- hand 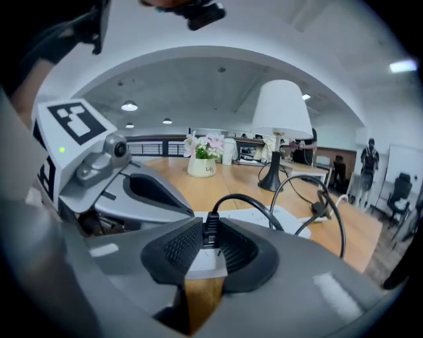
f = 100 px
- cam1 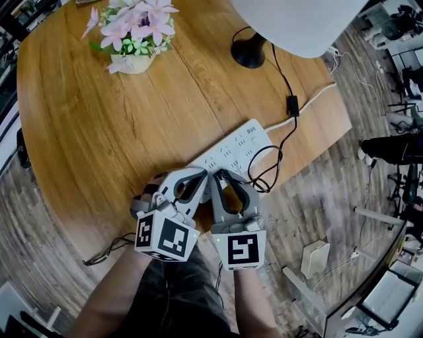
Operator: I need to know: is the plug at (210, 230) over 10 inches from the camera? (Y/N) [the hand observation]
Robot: N
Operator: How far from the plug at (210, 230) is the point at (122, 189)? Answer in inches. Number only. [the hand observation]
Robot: 4.1
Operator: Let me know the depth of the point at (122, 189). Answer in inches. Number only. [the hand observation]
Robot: 3.1
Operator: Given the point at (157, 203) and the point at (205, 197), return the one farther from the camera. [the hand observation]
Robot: point at (205, 197)
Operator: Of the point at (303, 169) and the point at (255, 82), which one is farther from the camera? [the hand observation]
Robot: point at (255, 82)
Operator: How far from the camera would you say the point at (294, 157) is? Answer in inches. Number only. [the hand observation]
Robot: 63.9
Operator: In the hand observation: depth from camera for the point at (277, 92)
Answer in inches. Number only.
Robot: 8.4
